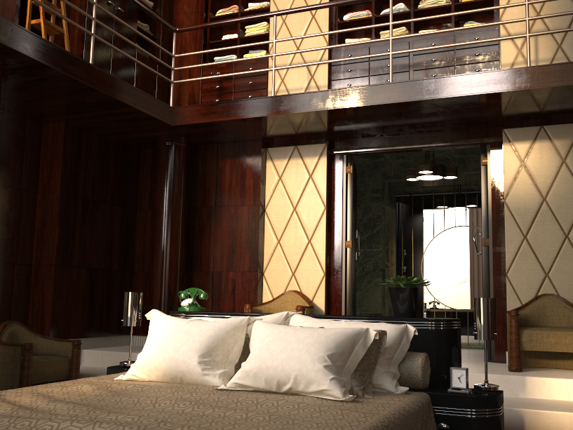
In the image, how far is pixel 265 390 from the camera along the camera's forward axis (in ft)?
7.68

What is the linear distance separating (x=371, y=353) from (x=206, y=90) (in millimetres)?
4318

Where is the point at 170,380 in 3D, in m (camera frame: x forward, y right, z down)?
(2.52, -0.47, 0.67)

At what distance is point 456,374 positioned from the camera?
2.57m

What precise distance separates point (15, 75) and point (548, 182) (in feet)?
13.0

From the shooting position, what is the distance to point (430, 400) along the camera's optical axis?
8.14 feet

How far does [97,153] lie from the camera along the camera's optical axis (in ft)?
18.6

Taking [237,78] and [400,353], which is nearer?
[400,353]

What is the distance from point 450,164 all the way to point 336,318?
4141 mm

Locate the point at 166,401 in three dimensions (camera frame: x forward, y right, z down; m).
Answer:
(2.01, -0.39, 0.60)

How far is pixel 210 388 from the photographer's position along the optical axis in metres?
2.39

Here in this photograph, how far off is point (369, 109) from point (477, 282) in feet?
9.52

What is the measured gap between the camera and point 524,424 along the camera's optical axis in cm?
357

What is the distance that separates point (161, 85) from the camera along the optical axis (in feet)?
20.7

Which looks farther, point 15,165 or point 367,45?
point 367,45

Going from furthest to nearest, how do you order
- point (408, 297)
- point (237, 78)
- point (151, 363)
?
point (237, 78), point (408, 297), point (151, 363)

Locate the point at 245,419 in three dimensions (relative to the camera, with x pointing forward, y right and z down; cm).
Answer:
(180, -12, 59)

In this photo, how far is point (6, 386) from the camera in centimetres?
406

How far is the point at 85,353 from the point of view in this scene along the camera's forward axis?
539 centimetres

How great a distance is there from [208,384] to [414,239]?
500 cm

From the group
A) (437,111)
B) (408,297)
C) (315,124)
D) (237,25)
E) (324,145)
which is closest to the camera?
(408,297)

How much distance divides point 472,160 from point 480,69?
1.61 m

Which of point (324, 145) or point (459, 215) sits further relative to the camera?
point (459, 215)
